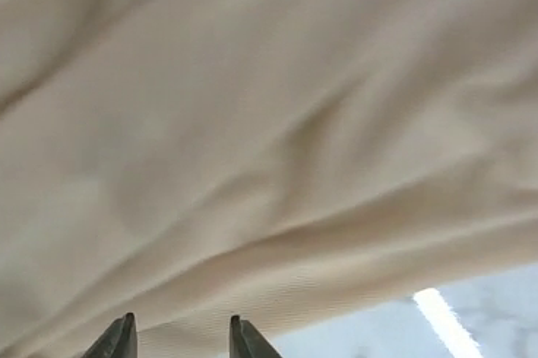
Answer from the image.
distance, fingertips to the fabric at pixel <183, 114>: 2.6 in
